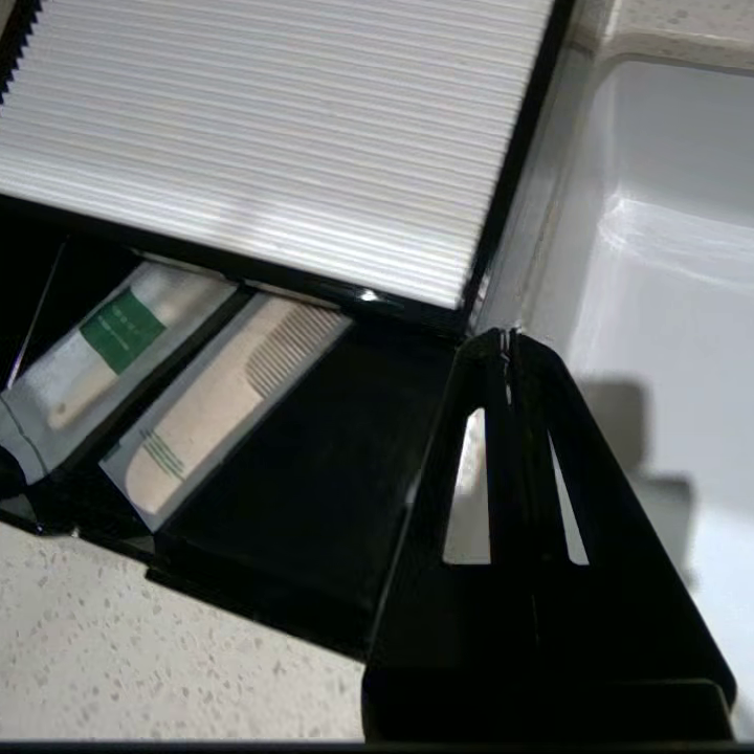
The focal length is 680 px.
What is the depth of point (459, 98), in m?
0.220
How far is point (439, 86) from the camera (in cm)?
22.3
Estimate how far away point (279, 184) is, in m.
0.226
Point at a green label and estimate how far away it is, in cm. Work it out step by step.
Location: (122, 328)
Edges: (97, 352), (146, 307)
Span in pixels = √((146 - 97)² + (352 - 307)²) = 67 px
Physical span ≈ 2.8 cm
Distance = focal length · physical span / span in pixels = 680 · 2.8 / 67 = 28.4 cm
